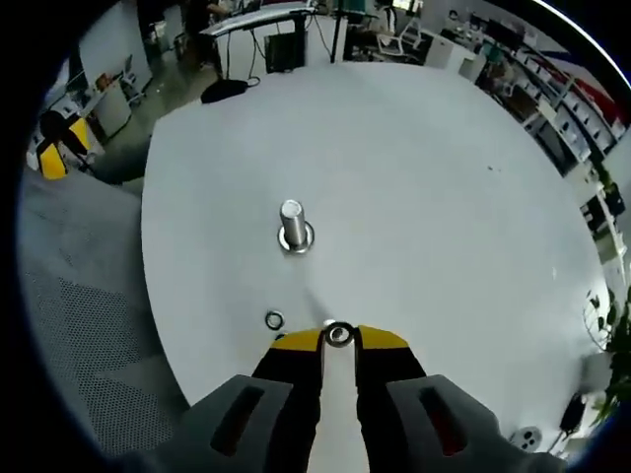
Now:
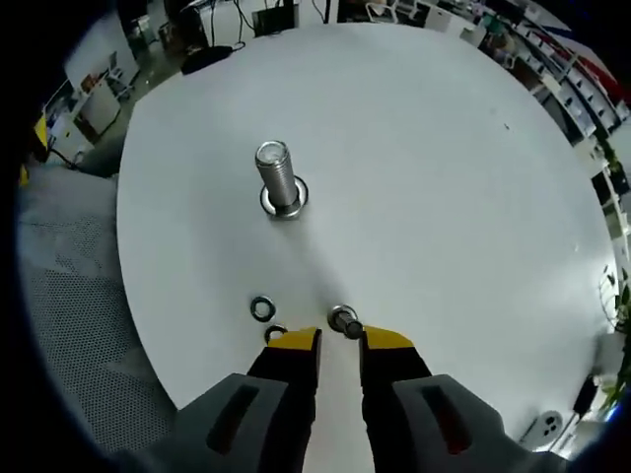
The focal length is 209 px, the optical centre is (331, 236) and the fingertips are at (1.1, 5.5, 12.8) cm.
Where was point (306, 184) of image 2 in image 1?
[312, 228]
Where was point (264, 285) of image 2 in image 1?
[277, 302]
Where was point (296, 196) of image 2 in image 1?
[305, 237]
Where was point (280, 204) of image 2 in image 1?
[293, 243]
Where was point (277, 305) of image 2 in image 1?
[286, 318]
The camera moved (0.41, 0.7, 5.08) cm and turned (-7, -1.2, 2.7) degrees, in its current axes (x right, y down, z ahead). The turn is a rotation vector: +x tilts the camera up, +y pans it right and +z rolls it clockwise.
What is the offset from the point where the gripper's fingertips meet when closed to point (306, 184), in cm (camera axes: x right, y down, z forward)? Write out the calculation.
In image 1: (312, 228)
Lens distortion: small
Corrected for the turn = (312, 228) rotated by (7, 1.2, -2.7) degrees = (315, 203)
Shift in y = 203 - 184 = 19 px
Pixels from centre = 203 - 236 = -33 px
Depth = (focal length · move down - pixels from centre · move ahead) / shift = (209 · 0.7 - (-33) · 5.08) / 19 = (146.3 - (-167.64)) / 19 = 313.94 / 19 = 16.5 cm
Right of the camera ≈ -2.1 cm
Down from the camera ≈ -4.2 cm
From the fingertips = (right, down, depth) - fingertips = (-2.1, -4.2, 16.5) - (1.1, 5.5, 12.8) = (-3.2, -9.7, 3.7) cm
Between the fingers? no
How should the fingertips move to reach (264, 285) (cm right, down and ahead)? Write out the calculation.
In image 1: (277, 302)
Lens distortion: small
Corrected for the turn = (277, 302) rotated by (7, 1.2, -2.7) degrees = (286, 277)
Shift in x = 286 - 264 = 22 px
Pixels from centre = 286 - 331 = -45 px
Depth = (focal length · move right - pixels from centre · move ahead) / shift = (209 · 0.41 - (-45) · 5.08) / 22 = (85.69 - (-228.6)) / 22 = 314.29 / 22 = 14.3 cm
Right of the camera ≈ -4.9 cm
Down from the camera ≈ 3.5 cm
From the fingertips = (right, down, depth) - fingertips = (-4.9, 3.5, 14.3) - (1.1, 5.5, 12.8) = (-6.0, -2.0, 1.5) cm
Between the fingers? no
